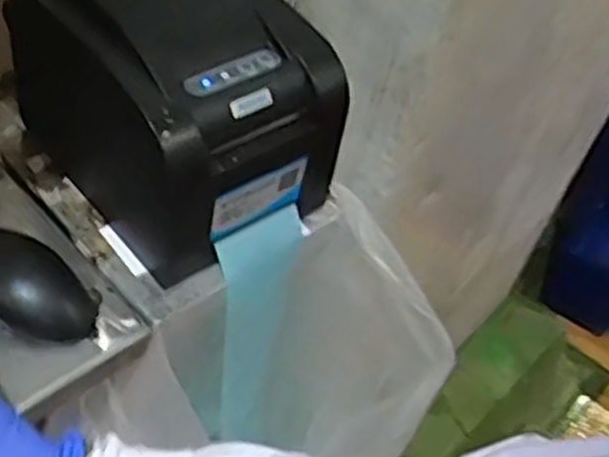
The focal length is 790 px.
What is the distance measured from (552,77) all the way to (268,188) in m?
0.79

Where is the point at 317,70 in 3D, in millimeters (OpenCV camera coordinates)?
(8, -106, 536)

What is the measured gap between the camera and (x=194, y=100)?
48.0cm

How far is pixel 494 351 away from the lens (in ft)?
5.48

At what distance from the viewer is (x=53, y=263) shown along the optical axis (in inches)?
19.97

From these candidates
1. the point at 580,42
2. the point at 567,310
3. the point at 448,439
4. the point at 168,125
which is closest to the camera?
the point at 168,125

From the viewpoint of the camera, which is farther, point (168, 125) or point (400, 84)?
point (400, 84)

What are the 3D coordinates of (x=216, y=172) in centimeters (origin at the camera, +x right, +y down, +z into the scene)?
(-5.5, -3.5, 49.4)

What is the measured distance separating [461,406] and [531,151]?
0.51m

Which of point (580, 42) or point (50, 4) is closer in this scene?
point (50, 4)

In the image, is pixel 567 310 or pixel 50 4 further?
pixel 567 310

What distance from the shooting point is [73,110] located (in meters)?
0.53

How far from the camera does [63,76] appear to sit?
522 millimetres

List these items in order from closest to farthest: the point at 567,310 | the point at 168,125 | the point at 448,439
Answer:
the point at 168,125
the point at 448,439
the point at 567,310

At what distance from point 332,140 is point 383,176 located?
0.693 ft

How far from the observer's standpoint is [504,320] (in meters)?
1.71

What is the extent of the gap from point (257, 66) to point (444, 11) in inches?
7.98

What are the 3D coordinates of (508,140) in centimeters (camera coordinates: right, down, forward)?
(31.7, -14.5, 137.1)

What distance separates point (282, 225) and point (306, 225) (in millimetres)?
26

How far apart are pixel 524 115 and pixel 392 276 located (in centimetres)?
75.8

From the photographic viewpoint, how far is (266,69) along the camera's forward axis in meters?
0.51

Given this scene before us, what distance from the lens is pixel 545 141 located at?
1382mm

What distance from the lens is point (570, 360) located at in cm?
189.4
